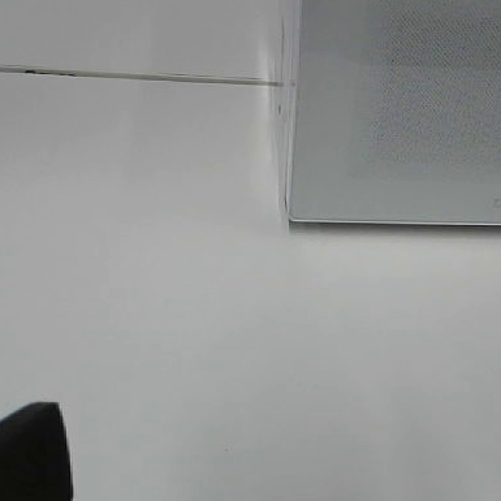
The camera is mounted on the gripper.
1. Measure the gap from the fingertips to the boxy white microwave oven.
0.362 m.
